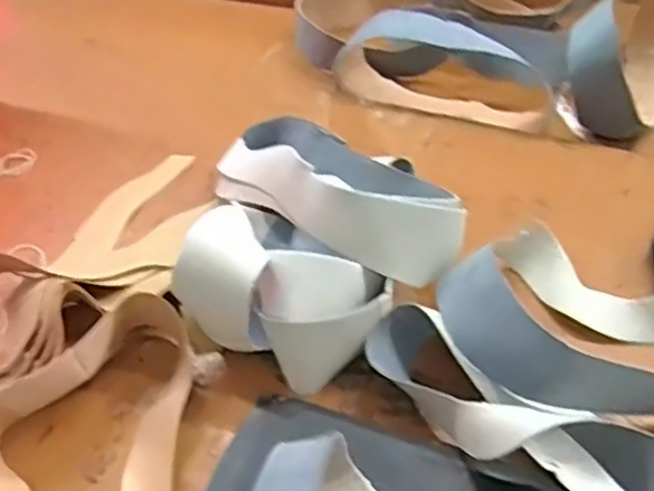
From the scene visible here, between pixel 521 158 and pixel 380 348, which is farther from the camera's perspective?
pixel 521 158

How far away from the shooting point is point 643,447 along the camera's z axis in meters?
0.368

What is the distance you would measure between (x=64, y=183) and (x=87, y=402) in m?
0.267

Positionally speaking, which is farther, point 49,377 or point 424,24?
point 424,24

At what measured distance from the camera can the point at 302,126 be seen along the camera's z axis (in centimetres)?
65.2

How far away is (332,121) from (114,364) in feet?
1.150

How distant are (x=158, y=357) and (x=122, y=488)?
10.6cm

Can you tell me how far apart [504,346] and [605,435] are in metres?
0.081

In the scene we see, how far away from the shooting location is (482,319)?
0.459m

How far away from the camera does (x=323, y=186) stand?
20.64 inches

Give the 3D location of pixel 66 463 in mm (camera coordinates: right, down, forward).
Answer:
(-172, 144, 464)

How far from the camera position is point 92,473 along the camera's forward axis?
0.459 m

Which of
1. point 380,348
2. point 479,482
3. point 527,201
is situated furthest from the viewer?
point 527,201

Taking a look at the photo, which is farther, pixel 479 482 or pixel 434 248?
pixel 434 248

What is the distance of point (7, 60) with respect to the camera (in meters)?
0.822

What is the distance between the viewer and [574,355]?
16.56 inches

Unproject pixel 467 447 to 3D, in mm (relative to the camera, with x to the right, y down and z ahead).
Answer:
(85, 122, 423)

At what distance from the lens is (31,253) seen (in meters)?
0.614

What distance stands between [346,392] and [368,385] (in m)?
0.017

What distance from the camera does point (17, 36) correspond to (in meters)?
0.854

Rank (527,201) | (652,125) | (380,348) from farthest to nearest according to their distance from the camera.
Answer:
(652,125) → (527,201) → (380,348)

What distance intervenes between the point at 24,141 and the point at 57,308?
1.009 feet

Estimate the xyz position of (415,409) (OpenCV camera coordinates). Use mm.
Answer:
(61, 113, 483)
